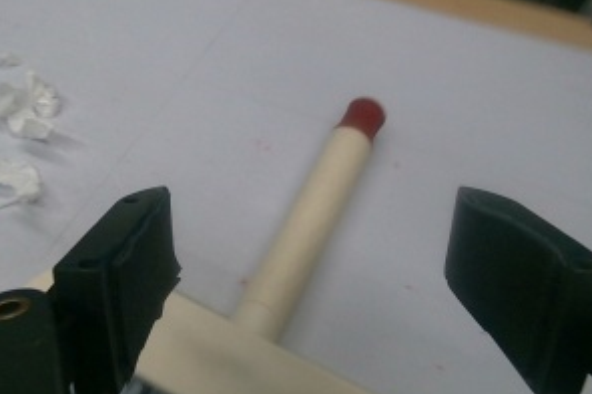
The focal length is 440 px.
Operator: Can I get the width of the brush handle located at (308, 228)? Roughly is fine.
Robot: About 2 cm
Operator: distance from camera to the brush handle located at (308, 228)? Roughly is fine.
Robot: About 20 cm
